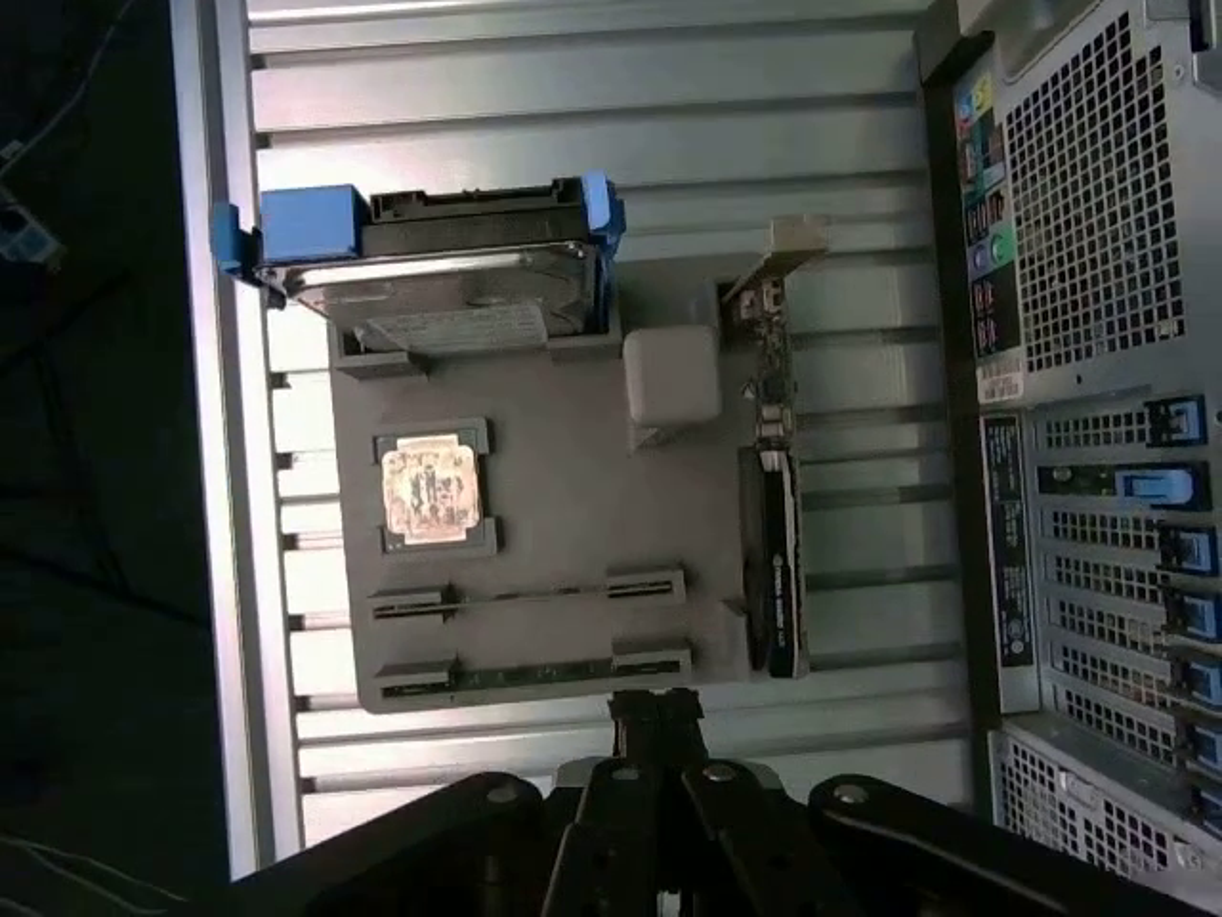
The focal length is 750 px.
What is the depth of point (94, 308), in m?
1.181
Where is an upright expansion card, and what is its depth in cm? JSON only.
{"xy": [776, 554], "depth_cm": 29.0}
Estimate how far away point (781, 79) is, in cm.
37.6
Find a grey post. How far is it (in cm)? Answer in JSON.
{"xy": [673, 373], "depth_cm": 22.8}
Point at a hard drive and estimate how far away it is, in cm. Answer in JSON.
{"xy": [449, 276], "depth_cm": 22.6}
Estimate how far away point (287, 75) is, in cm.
37.2
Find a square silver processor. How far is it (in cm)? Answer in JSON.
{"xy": [434, 488], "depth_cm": 34.9}
